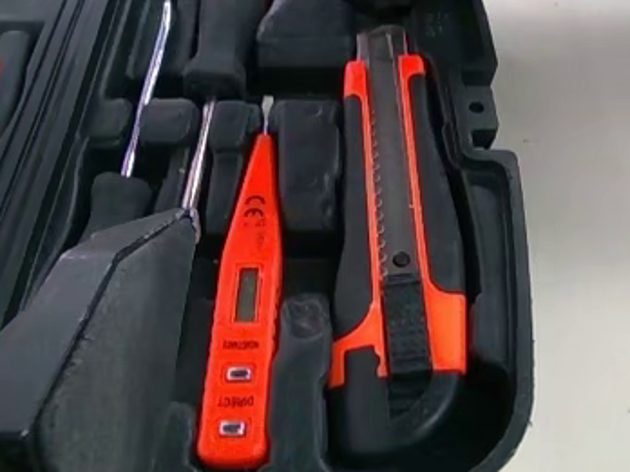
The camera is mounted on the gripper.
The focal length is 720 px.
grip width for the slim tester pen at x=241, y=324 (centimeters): 1.7
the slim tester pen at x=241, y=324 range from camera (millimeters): 192
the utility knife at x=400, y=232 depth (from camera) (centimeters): 21.1
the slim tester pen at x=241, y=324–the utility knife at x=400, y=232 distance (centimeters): 5.3
